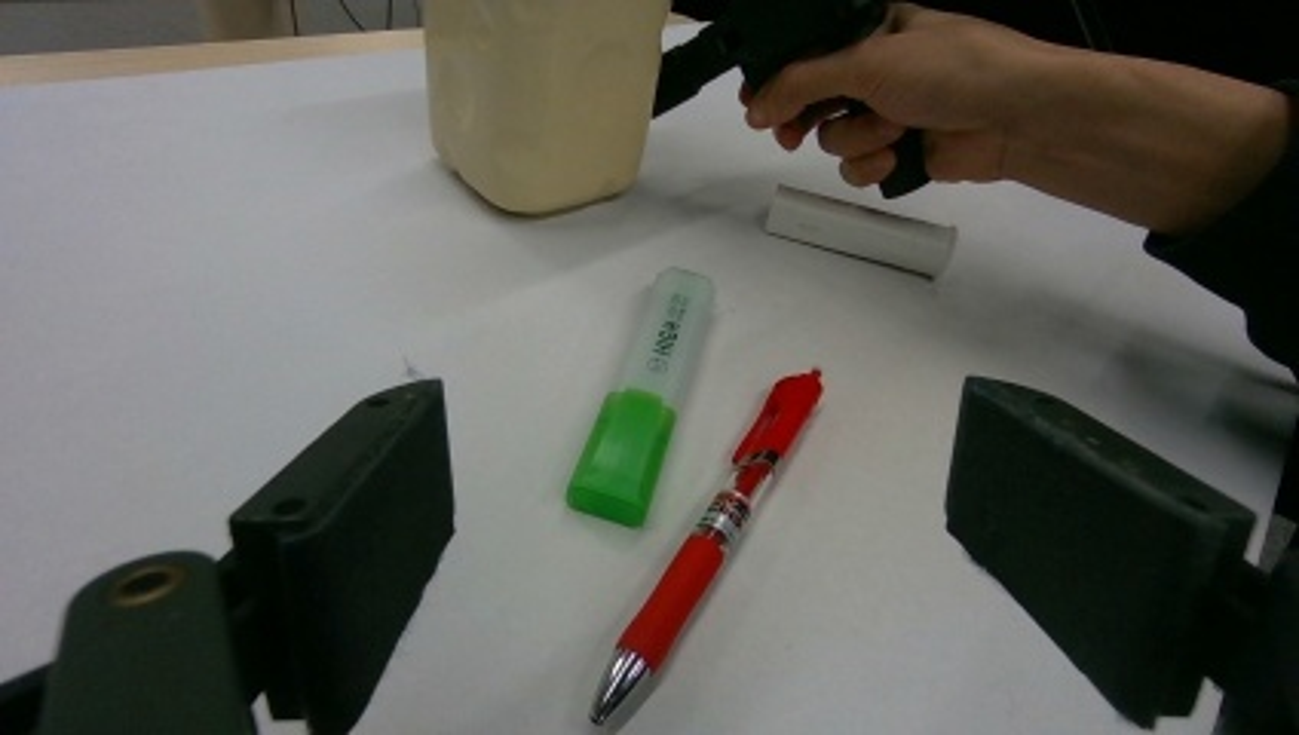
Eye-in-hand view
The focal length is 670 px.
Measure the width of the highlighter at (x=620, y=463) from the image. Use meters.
0.021 meters
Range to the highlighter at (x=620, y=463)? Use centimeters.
19.4 centimeters
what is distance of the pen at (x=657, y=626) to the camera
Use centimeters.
16.2 centimeters
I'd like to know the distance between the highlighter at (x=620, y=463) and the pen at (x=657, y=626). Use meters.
0.049 meters
